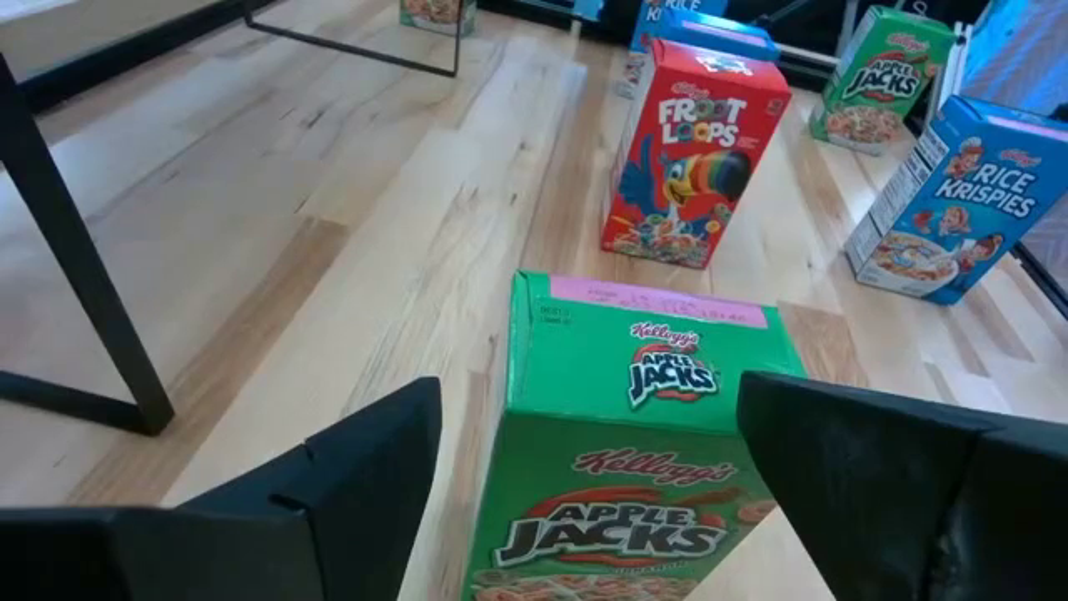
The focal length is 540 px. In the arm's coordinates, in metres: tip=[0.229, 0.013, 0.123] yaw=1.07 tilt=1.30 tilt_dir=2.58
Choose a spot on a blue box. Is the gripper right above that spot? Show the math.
Blue box: pixel (980, 177)
Where the gripper would land: (589, 400)
Gap right in the image: about 0.261 m
Gap up in the image: about 0.229 m
Image right, in the arm's axes = (cos(yaw), sin(yaw)) = (cos(1.07), sin(1.07)) = (0.480, 0.877)
Image up, in the arm's axes = (-sin(yaw), cos(yaw)) = (-0.877, 0.480)
Move = gap right * image right + gap up * image up = 0.261 * (0.480, 0.877) + 0.229 * (-0.877, 0.480) = (-0.076, 0.339) m
Target = tip + move = (0.229, 0.013) + (-0.076, 0.339) = (0.153, 0.352) m
Distance to move = sqrt((-0.076)^2 + 0.339^2) = 0.347 m
Lined up (within 0.02 m)? 0.347 >= 0.02, so no
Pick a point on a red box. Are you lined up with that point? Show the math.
Red box: pixel (713, 94)
Where the gripper would land: (589, 400)
Gap right in the image: about 0.079 m
Gap up in the image: about 0.214 m
Image right, in the arm's axes = (cos(yaw), sin(yaw)) = (cos(1.07), sin(1.07)) = (0.480, 0.877)
Image up, in the arm's axes = (-sin(yaw), cos(yaw)) = (-0.877, 0.480)
Move = gap right * image right + gap up * image up = 0.079 * (0.480, 0.877) + 0.214 * (-0.877, 0.480) = (-0.150, 0.172) m
Target = tip + move = (0.229, 0.013) + (-0.150, 0.172) = (0.079, 0.185) m
Distance to move = sqrt((-0.150)^2 + 0.172^2) = 0.228 m
Lined up (within 0.02 m)? 0.228 >= 0.02, so no
